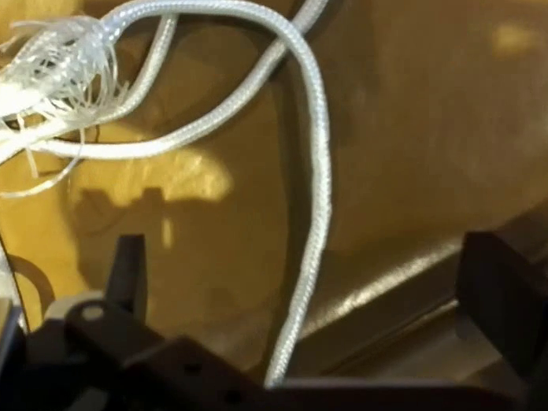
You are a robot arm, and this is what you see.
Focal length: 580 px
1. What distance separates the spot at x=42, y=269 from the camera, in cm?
21.3
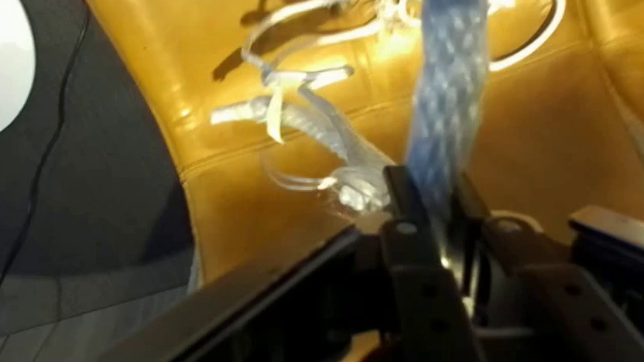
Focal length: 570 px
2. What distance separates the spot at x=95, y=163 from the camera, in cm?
142.2
